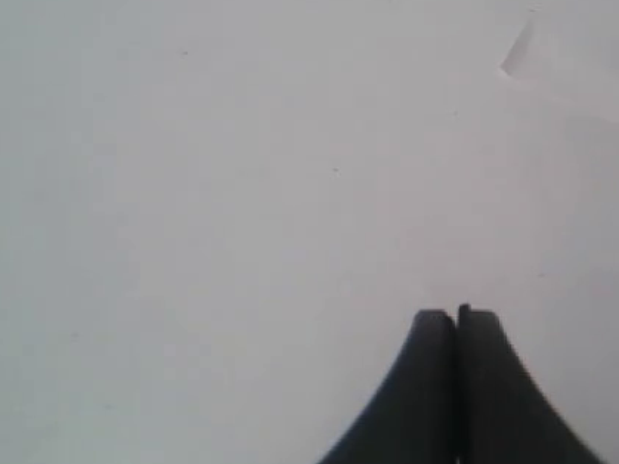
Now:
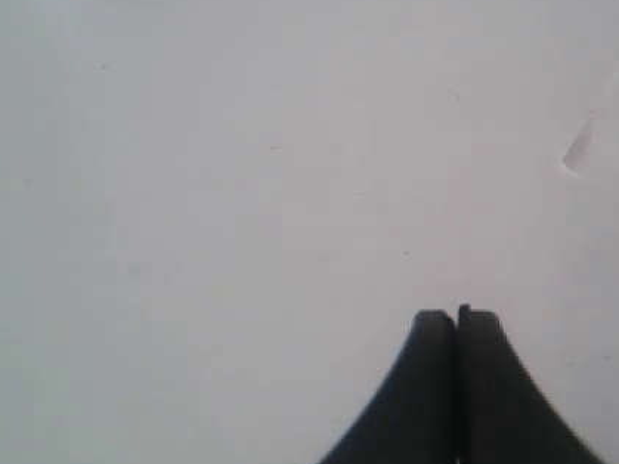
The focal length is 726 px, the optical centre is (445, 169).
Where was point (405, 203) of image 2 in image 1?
[332, 116]
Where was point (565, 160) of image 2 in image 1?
[503, 66]
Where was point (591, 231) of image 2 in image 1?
[529, 144]
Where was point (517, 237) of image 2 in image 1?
[452, 152]
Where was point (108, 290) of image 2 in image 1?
[6, 219]
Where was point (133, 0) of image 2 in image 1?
out of view
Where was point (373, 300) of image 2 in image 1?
[298, 224]
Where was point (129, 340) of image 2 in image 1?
[33, 274]
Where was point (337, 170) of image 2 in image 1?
[257, 80]
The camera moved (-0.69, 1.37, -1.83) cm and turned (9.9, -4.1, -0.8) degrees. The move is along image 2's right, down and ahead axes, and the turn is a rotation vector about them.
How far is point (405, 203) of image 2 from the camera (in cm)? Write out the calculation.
Match in image 1: (332, 116)
Lens distortion: small
Corrected for the turn = (332, 116) rotated by (-9.9, 4.1, 0.8) degrees = (385, 241)
Parallax in y = 241 - 203 = 38 px
Pixels from centre = 241 - 169 = 72 px
Depth = (focal length × move down - pixels from centre × move ahead) / parallax = (726 × 1.37 - 72 × (-1.83)) / 38 = (994.62 - (-131.76)) / 38 = 1126.38 / 38 = 29.6 cm
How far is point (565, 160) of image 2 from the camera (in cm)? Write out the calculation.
Match in image 1: (503, 66)
Lens distortion: small
Corrected for the turn = (503, 66) rotated by (-9.9, 4.1, 0.8) degrees = (556, 193)
Parallax in y = 193 - 160 = 33 px
Pixels from centre = 193 - 169 = 24 px
Depth = (focal length × move down - pixels from centre × move ahead) / parallax = (726 × 1.37 - 24 × (-1.83)) / 33 = (994.62 - (-43.92)) / 33 = 1038.54 / 33 = 31.5 cm
